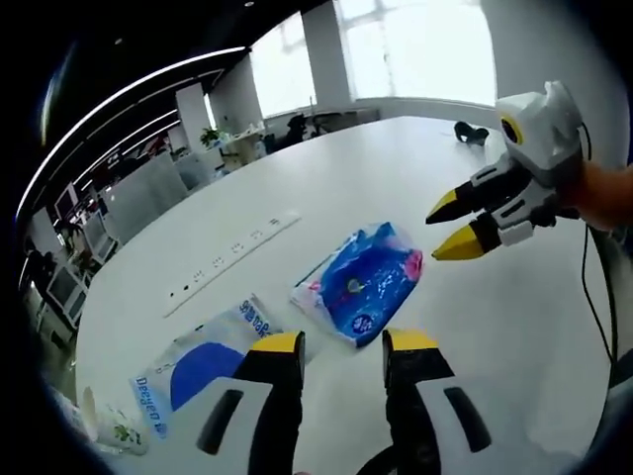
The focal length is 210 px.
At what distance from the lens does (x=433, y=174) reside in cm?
43.9

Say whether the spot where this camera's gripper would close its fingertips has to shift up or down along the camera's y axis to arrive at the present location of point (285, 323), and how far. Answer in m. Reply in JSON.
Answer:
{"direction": "down", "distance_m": 0.033}

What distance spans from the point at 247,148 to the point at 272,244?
3536 millimetres

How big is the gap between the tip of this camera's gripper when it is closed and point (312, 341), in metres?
0.08

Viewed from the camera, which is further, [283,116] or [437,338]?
[283,116]

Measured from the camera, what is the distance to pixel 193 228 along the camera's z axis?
0.43 metres

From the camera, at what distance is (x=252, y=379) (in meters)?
0.07

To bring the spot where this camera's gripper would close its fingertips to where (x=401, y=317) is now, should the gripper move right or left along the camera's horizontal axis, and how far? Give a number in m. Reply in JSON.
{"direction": "right", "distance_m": 0.066}

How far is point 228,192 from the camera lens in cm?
56.9

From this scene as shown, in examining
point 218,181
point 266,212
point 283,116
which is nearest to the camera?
point 266,212

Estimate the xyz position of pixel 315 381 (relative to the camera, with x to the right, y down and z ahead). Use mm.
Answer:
(-19, 120, 155)

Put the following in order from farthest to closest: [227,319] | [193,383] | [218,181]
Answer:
[218,181] > [227,319] > [193,383]

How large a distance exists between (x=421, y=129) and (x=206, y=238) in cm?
108.3

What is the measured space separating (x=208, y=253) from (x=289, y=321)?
231mm

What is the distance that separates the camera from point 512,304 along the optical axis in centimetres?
16.6

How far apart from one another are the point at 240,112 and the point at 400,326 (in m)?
5.35

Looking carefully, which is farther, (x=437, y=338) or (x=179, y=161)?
(x=179, y=161)

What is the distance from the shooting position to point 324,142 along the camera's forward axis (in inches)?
33.57

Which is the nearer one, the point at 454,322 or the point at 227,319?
the point at 454,322

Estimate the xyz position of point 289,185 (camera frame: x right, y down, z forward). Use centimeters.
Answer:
(-11.9, -14.7, 50.3)

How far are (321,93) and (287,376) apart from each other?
3131mm

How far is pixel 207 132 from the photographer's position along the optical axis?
8.253 feet

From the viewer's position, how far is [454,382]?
56mm

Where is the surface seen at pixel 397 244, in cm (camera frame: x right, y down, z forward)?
(7.3, 0.1, 24.6)

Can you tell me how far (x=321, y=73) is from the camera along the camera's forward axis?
2136mm

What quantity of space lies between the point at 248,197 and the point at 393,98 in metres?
2.18

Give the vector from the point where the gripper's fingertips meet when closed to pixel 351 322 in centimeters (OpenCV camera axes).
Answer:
(1.6, 2.2, 6.3)
